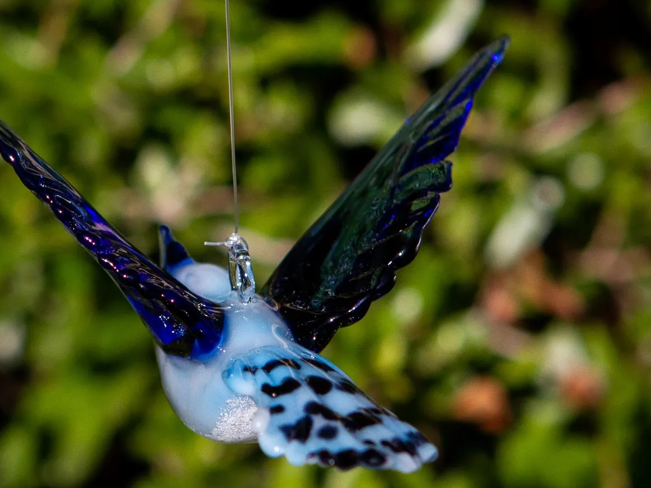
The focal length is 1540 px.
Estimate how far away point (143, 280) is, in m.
0.251
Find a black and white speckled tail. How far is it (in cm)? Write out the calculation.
Pixel: (321, 414)
Opposite edges: (227, 367), (422, 464)
Span in the image = √((422 - 227)² + (464 - 367)²) = 218 px
True span ≈ 3.3 cm
Distance = focal length × true span / span in the image = 1540 × 3.3 / 218 = 23.3 cm
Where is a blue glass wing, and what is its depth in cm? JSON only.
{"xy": [88, 229], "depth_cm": 25.2}
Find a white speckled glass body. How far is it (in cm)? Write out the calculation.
Pixel: (280, 390)
Opposite edges: (170, 271), (412, 470)
Span in the image = √((412 - 170)² + (470 - 271)²) = 313 px
True span ≈ 5.0 cm
Distance = focal length × true span / span in the image = 1540 × 5.0 / 313 = 24.6 cm
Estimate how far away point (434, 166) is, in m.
0.272
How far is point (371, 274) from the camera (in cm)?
27.9
